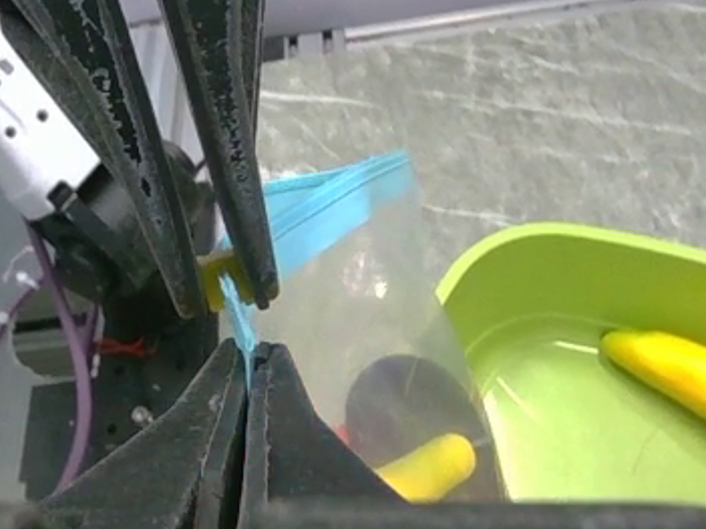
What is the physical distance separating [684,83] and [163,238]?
574 mm

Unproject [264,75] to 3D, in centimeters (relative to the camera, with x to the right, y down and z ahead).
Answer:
(-7.3, -15.3, 70.1)

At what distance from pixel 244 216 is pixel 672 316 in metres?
0.400

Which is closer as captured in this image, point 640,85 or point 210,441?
point 210,441

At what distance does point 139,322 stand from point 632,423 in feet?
0.954

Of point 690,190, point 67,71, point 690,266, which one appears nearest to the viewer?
point 67,71

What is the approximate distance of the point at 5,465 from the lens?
0.523 metres

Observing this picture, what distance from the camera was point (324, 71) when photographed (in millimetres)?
693

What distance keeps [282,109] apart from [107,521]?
2.041ft

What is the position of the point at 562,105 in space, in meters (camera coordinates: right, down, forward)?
(0.149, -0.115, 0.639)

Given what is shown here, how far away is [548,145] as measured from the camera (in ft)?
2.036

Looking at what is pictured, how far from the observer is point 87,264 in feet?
1.500

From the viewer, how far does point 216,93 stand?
0.136 meters

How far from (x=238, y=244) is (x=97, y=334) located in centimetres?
43.8

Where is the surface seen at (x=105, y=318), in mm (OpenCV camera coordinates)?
(-154, 34, 532)

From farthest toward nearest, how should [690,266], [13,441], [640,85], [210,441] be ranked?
1. [640,85]
2. [13,441]
3. [690,266]
4. [210,441]

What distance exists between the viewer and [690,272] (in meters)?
0.467

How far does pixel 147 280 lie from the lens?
472 millimetres

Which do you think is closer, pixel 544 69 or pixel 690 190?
pixel 690 190

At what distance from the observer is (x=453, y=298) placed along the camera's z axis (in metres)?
0.473

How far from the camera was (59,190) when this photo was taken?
438 mm

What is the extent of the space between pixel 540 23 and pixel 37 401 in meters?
0.468
